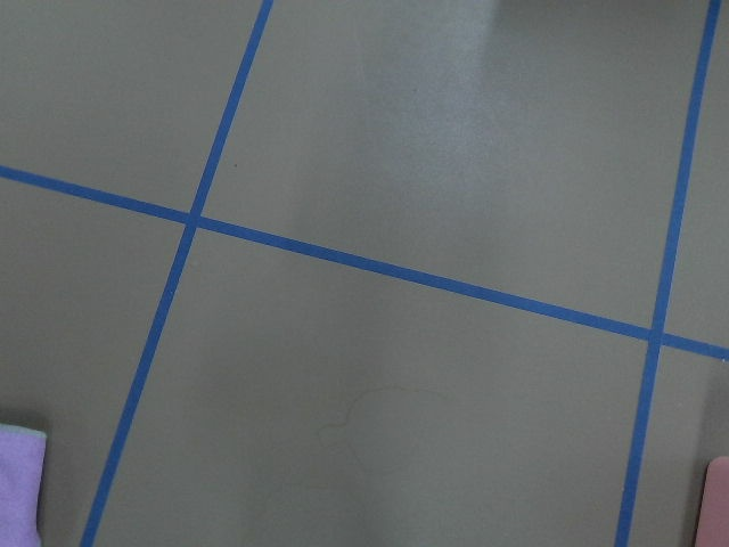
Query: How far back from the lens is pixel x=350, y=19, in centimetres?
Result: ~48 centimetres.
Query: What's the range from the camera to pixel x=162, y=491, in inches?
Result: ~16 inches.
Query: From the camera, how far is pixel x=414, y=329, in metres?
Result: ~0.43 metres.
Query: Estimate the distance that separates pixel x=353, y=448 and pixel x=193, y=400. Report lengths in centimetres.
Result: ~14 centimetres.
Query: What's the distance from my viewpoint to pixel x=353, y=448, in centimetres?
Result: ~42 centimetres.
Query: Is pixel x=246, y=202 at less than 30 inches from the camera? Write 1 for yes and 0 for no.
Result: 1
